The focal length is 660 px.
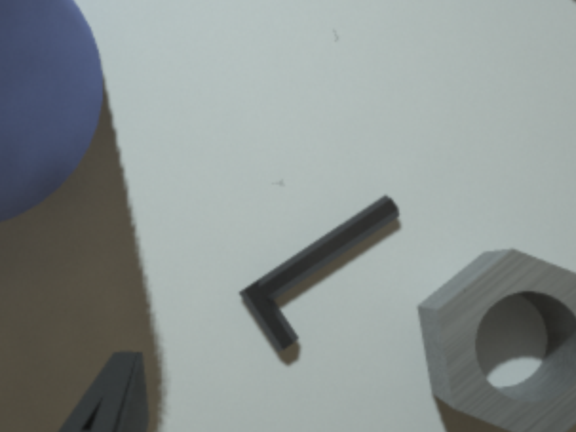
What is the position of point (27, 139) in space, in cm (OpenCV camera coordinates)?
(-5.5, -1.6, 13.6)

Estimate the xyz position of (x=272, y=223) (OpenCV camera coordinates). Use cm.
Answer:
(-0.4, 0.2, 17.2)

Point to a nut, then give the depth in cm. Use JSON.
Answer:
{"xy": [565, 362], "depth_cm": 15.9}

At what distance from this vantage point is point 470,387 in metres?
0.15

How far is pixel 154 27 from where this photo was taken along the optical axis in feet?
0.58

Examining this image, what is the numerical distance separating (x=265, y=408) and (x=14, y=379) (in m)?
0.07

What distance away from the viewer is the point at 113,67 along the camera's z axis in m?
0.17

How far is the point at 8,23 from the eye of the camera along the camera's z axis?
11.2cm

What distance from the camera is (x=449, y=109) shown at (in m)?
0.18

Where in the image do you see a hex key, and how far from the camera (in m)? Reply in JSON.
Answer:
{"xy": [308, 265], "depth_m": 0.165}

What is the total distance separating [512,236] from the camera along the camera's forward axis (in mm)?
173

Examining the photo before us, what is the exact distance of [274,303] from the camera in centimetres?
16.6

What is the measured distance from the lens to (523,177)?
175mm
